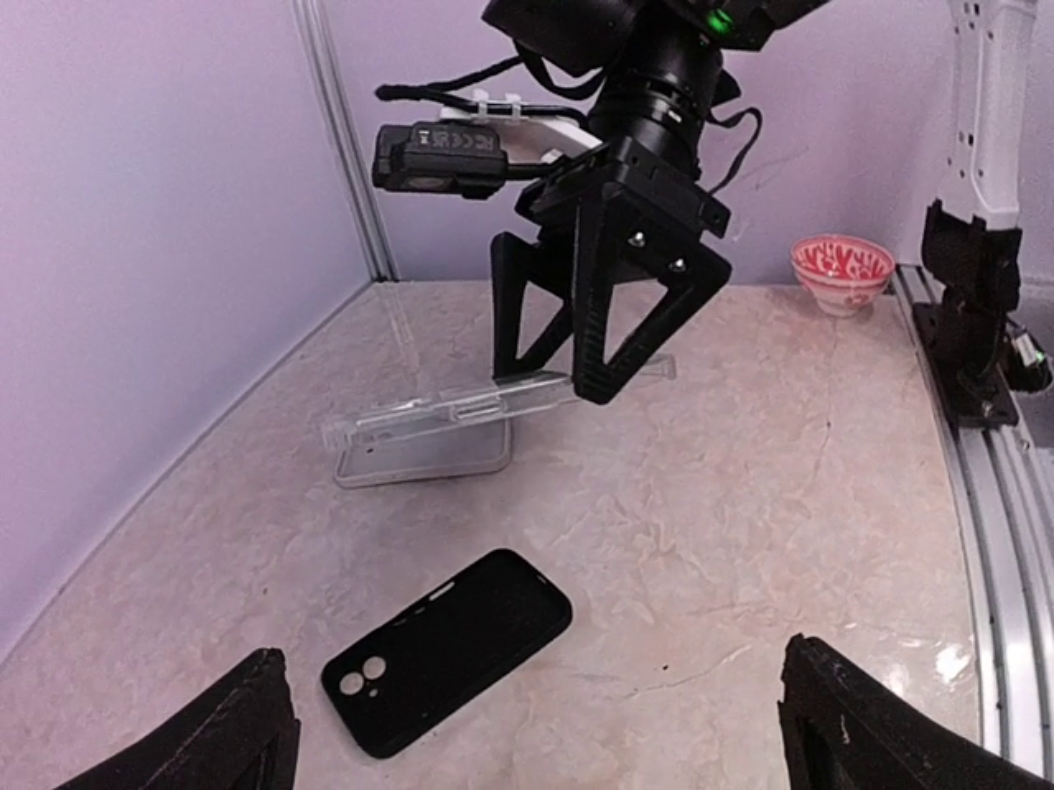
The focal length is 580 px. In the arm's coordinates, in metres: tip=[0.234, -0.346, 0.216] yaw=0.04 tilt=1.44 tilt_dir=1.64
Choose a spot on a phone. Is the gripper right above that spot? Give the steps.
Phone: pixel (485, 621)
Where the gripper would land: below the image
Offset right in the image ≈ -0.066 m
Offset up in the image ≈ 0.153 m
Image right, in the arm's axes = (cos(yaw), sin(yaw)) = (cos(0.04), sin(0.04)) = (0.999, 0.040)
Image up, in the arm's axes = (-sin(yaw), cos(yaw)) = (-0.040, 0.999)
Move = offset right × image right + offset up × image up = -0.066 × (0.999, 0.040) + 0.153 × (-0.040, 0.999) = (-0.072, 0.150) m
Target = tip + move = (0.234, -0.346) + (-0.072, 0.150) = (0.162, -0.196) m
Distance to move = √((-0.072)² + 0.150²) = 0.166 m
Lined up (within 0.02 m)? 0.166 ≥ 0.02, so no
